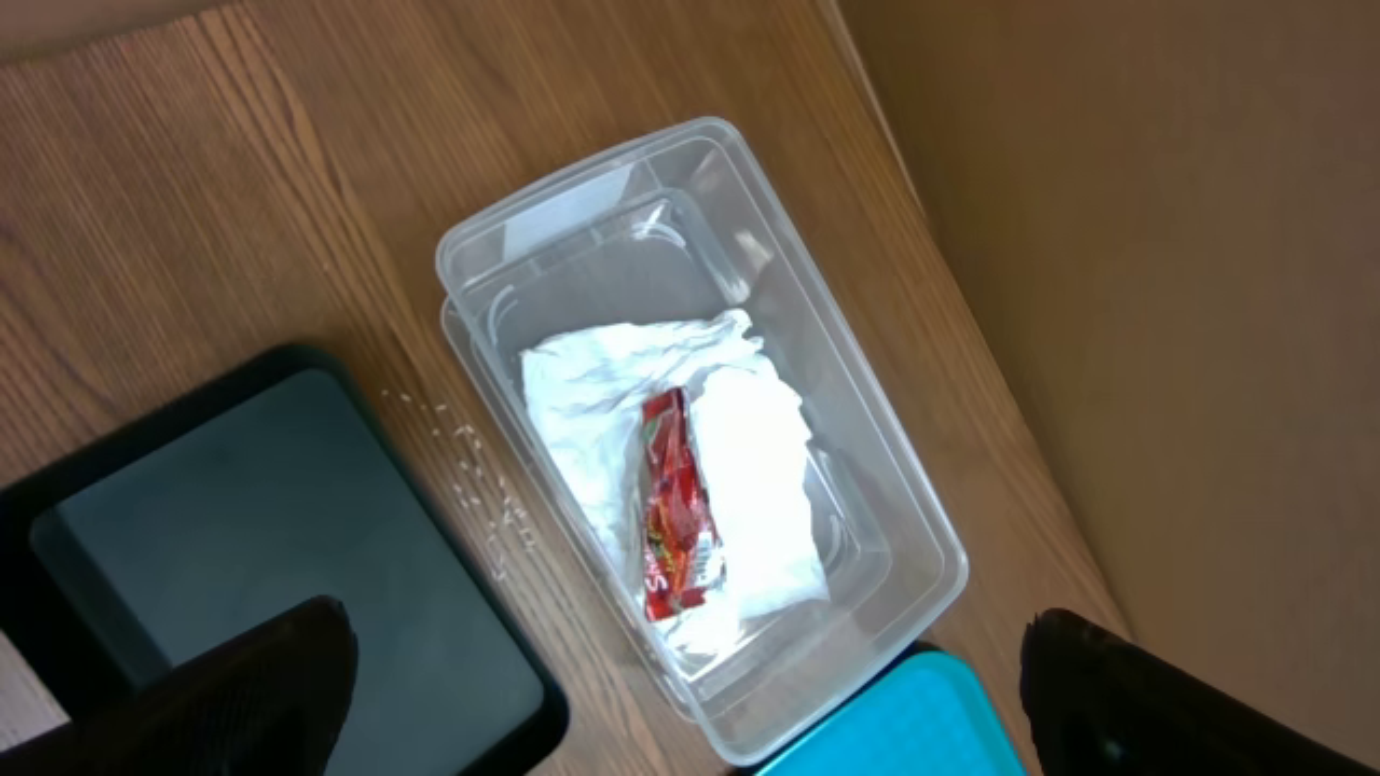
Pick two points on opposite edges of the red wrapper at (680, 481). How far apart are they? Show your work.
Actual size ≈ 13.2 cm
Edge pixels: (677, 389), (685, 608)
Apparent size = √((685 − 677)² + (608 − 389)²) = 219 px
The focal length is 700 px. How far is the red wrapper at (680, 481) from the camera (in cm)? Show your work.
Depth = focal length × actual size / apparent size = 700 × 13.2 / 219 = 42.2 cm
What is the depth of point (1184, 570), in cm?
51.3
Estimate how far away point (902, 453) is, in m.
0.41
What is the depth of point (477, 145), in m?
0.45
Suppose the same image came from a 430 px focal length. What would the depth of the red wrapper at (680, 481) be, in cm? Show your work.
Depth = focal length × actual size / apparent size = 430 × 13.2 / 219 = 25.9 cm
